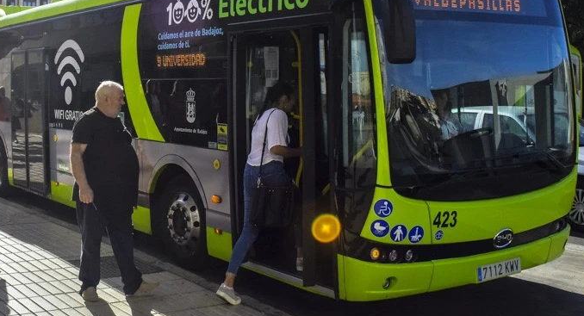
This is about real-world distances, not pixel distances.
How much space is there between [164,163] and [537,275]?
12.6 feet

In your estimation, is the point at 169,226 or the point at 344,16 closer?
the point at 344,16

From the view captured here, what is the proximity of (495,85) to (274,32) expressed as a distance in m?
1.79

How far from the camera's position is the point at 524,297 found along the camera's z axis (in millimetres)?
7106

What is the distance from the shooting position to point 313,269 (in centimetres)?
584

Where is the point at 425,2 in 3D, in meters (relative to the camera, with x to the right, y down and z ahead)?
(0.95, -1.12, 5.64)

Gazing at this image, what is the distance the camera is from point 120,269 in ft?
20.8

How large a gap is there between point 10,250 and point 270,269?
324 centimetres

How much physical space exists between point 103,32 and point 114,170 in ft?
10.6

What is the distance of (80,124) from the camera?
598cm

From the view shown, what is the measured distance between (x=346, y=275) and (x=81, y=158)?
7.27 ft

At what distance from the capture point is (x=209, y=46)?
6969 mm

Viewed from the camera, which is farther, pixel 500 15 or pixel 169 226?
pixel 169 226

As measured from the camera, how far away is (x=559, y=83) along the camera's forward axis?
253 inches

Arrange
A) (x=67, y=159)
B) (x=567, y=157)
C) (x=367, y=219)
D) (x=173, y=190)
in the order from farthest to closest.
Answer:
(x=67, y=159)
(x=173, y=190)
(x=567, y=157)
(x=367, y=219)

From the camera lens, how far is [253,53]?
6602 millimetres

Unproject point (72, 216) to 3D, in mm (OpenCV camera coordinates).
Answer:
(-3037, 817, 10600)

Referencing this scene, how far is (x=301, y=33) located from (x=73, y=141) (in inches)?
77.4

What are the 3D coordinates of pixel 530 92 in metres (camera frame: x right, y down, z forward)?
(1.81, -0.50, 6.12)

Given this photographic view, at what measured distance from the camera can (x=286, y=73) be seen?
645 centimetres

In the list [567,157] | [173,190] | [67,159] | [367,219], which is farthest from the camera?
[67,159]

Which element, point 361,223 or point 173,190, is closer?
point 361,223

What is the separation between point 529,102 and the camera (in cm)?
613
